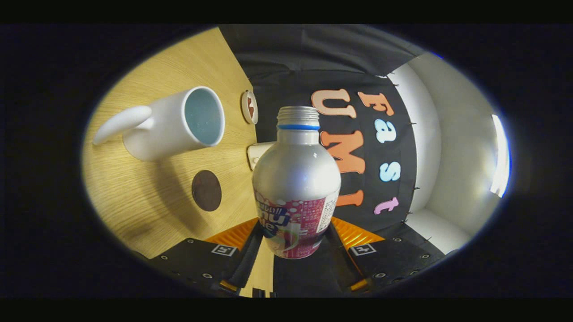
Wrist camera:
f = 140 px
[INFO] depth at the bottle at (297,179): 8.7 centimeters.
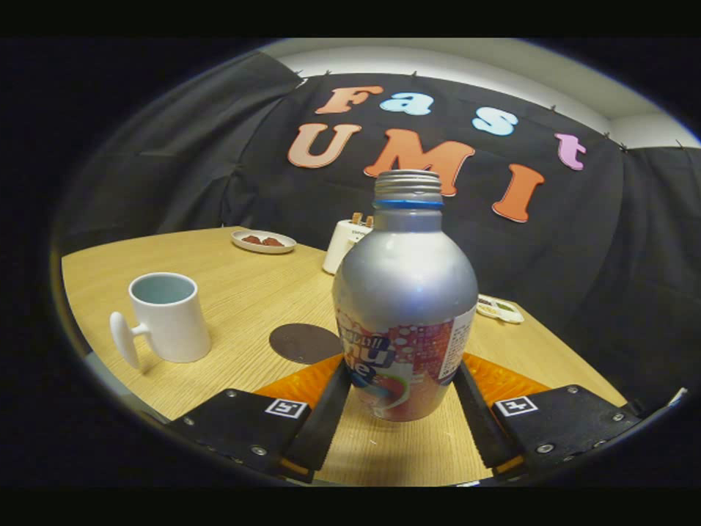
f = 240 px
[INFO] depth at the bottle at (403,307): 8.4 centimeters.
